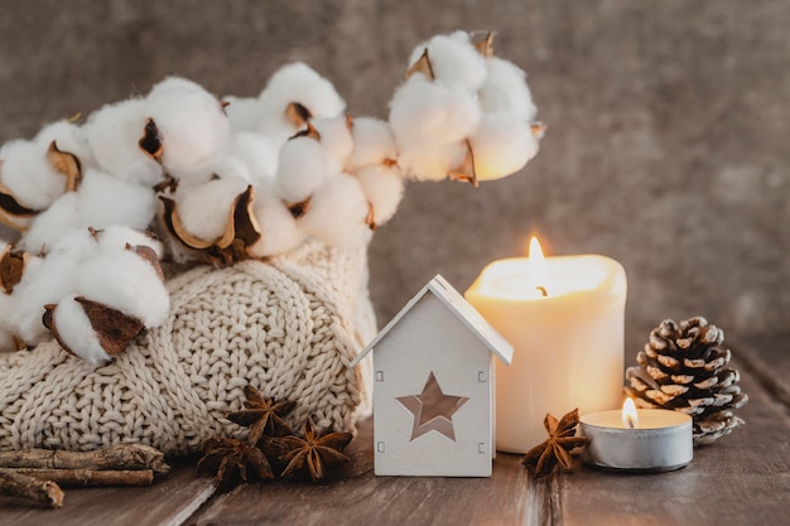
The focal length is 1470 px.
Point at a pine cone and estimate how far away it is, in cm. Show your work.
Position in the image: (689, 377)
Endpoints: (650, 332), (732, 429)
Apparent size = sqrt((732 - 650)^2 + (429 - 332)^2) = 127 px
True size: about 4.8 cm
Distance from the camera = focal length * true size / apparent size = 1470 * 4.8 / 127 = 55.6 cm
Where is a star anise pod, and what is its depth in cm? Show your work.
Position in the image: (309, 452)
Endpoints: (266, 453), (345, 448)
Apparent size = sqrt((345 - 266)^2 + (453 - 448)^2) = 79 px
True size: about 2.7 cm
Distance from the camera = focal length * true size / apparent size = 1470 * 2.7 / 79 = 50.2 cm
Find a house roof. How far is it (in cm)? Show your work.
Position in the image: (458, 312)
Endpoints: (398, 313), (511, 344)
Apparent size = sqrt((511 - 398)^2 + (344 - 313)^2) = 117 px
True size: about 4.1 cm
Distance from the camera = focal length * true size / apparent size = 1470 * 4.1 / 117 = 51.5 cm
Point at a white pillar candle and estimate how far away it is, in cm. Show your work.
Position in the image: (554, 338)
Endpoints: (536, 444), (564, 257)
Apparent size = sqrt((564 - 536)^2 + (444 - 257)^2) = 189 px
True size: about 6.9 cm
Distance from the camera = focal length * true size / apparent size = 1470 * 6.9 / 189 = 53.7 cm
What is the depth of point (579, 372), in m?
0.536
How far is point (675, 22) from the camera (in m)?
0.789
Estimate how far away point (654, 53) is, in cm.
79.1
